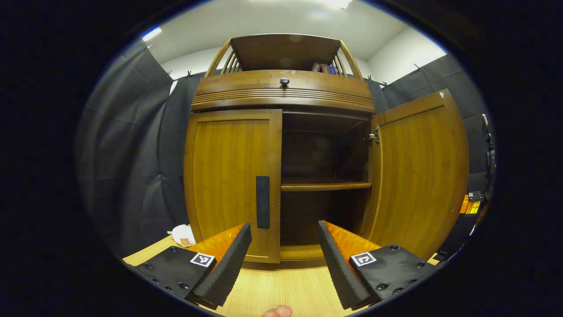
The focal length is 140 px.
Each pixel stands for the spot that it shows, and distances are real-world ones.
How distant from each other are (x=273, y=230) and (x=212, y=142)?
31.6 cm

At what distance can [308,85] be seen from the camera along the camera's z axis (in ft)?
1.116

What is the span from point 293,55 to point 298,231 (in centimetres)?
103.2

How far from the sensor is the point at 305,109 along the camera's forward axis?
352 mm

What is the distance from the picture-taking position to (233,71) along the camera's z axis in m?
0.580

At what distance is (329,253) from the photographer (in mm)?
86

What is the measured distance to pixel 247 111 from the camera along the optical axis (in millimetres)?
343

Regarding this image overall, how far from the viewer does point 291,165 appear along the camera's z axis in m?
0.703

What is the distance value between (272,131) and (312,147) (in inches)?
15.84

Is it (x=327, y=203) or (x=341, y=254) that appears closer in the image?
(x=341, y=254)

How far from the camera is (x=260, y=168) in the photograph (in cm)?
34.5

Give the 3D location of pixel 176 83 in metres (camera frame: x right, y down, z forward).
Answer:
(-0.965, -0.813, 0.819)

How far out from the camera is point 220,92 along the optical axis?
334 mm

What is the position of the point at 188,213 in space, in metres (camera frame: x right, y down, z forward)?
(-0.285, 0.177, 0.332)

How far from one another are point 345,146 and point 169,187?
3.734 feet

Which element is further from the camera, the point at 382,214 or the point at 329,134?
the point at 329,134

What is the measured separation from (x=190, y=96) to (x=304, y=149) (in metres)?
1.002

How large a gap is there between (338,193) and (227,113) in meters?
0.597

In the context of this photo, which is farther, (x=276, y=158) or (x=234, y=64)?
(x=234, y=64)

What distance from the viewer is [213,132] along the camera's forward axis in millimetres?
340

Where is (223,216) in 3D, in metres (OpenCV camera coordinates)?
(-0.161, 0.171, 0.339)

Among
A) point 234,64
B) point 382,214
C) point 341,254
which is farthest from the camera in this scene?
point 234,64

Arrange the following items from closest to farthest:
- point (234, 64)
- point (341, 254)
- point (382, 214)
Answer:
point (341, 254) < point (382, 214) < point (234, 64)
